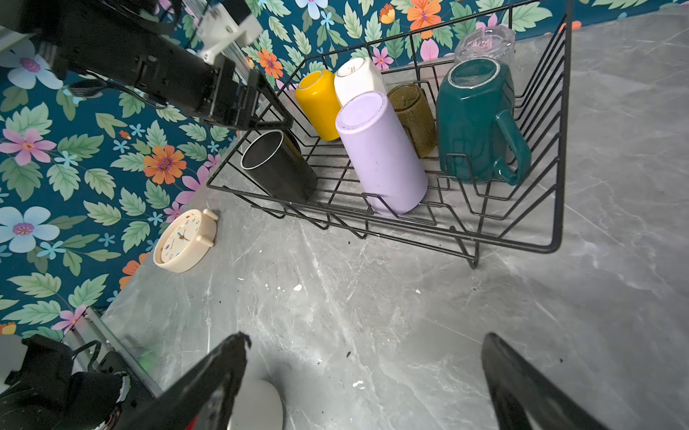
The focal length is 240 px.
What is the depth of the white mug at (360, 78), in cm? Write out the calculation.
Real size ≈ 6.8 cm
Edge pixels: (334, 85), (380, 73)
Apparent size = sqrt((380 - 334)^2 + (85 - 73)^2) = 48 px
Depth = focal length * real size / apparent size = 240 * 6.8 / 48 = 34.0 cm
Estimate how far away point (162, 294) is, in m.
0.480
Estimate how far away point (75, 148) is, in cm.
53.3
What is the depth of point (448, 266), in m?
0.287
